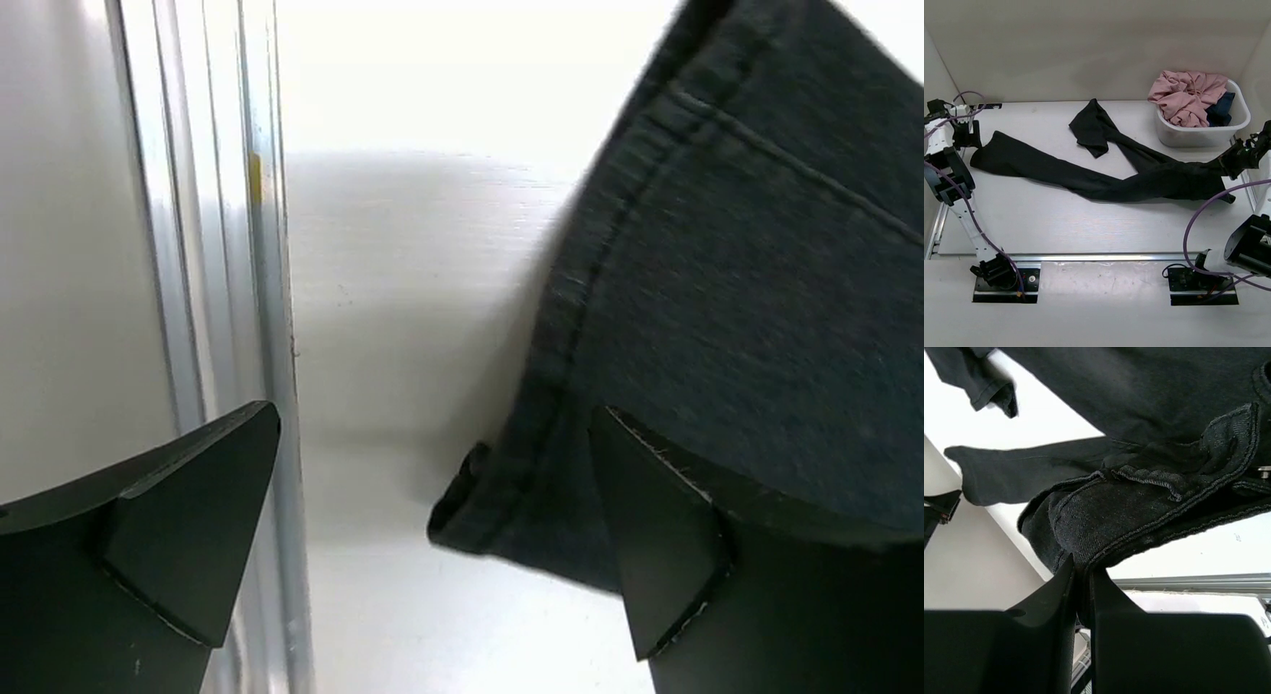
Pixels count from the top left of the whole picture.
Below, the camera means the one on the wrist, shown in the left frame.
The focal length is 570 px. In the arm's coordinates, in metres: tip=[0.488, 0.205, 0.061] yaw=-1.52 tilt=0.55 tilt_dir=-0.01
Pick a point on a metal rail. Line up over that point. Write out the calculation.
Metal rail: pixel (218, 217)
Going straight down, the gripper lands at: (438, 350)
Offset right in the image: about -0.073 m
Offset up in the image: about 0.047 m
Image right, in the arm's axes = (cos(yaw), sin(yaw)) = (cos(-1.52), sin(-1.52)) = (0.051, -0.999)
Image up, in the arm's axes = (-sin(yaw), cos(yaw)) = (0.999, 0.051)
Move = offset right * image right + offset up * image up = -0.073 * (0.051, -0.999) + 0.047 * (0.999, 0.051) = (0.043, 0.075) m
New position = tip + move = (0.488, 0.205) + (0.043, 0.075) = (0.531, 0.280) m
Length of the move = sqrt(0.043^2 + 0.075^2) = 0.086 m
Lined up to begin with (within 0.02 m)? 0.086 >= 0.02, so no
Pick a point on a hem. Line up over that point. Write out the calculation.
Hem: pixel (477, 499)
Going straight down, the gripper lands at: (438, 350)
Offset right in the image: about 0.013 m
Offset up in the image: about -0.052 m
Image right, in the arm's axes = (cos(yaw), sin(yaw)) = (cos(-1.52), sin(-1.52)) = (0.051, -0.999)
Image up, in the arm's axes = (-sin(yaw), cos(yaw)) = (0.999, 0.051)
Move = offset right * image right + offset up * image up = 0.013 * (0.051, -0.999) + (-0.052) * (0.999, 0.051) = (-0.051, -0.016) m
New position = tip + move = (0.488, 0.205) + (-0.051, -0.016) = (0.437, 0.189) m
Length of the move = sqrt((-0.051)^2 + (-0.016)^2) = 0.053 m
Lined up to begin with (within 0.02 m)? 0.053 >= 0.02, so no
